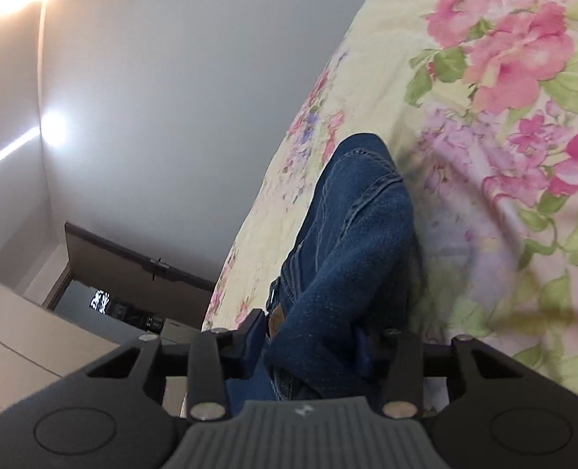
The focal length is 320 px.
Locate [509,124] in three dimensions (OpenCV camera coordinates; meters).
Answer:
(0.148, -0.076, 0.174)

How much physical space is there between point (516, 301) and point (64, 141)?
10.187 ft

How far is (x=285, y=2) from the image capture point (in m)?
1.677

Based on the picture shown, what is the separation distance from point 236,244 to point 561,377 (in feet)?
4.084

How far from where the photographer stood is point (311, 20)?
173.9 centimetres

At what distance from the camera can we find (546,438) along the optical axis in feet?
0.122

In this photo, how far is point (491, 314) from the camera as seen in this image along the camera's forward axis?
14.1 centimetres

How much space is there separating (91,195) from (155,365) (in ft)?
10.223

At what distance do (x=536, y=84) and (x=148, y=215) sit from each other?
2.898 meters

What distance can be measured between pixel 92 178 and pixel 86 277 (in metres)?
1.058

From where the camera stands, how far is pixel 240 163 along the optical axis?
7.756 feet

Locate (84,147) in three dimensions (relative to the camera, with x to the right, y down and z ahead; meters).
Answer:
(-1.747, -0.739, 2.306)

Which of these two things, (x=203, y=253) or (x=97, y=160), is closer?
(x=97, y=160)

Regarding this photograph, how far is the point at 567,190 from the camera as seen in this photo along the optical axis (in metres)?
0.120

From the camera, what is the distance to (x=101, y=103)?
207.0 centimetres

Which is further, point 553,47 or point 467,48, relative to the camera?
point 467,48

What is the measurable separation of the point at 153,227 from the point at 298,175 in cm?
240.9

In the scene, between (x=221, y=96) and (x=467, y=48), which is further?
(x=221, y=96)

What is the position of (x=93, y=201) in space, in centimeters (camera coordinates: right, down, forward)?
(-182.9, -31.5, 264.2)

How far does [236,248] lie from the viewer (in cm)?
126.1

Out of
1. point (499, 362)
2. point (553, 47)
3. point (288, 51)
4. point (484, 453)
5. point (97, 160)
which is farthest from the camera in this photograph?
point (97, 160)

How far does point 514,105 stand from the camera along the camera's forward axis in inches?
6.79

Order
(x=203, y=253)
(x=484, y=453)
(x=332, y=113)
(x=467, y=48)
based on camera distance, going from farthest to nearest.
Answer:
1. (x=203, y=253)
2. (x=332, y=113)
3. (x=467, y=48)
4. (x=484, y=453)
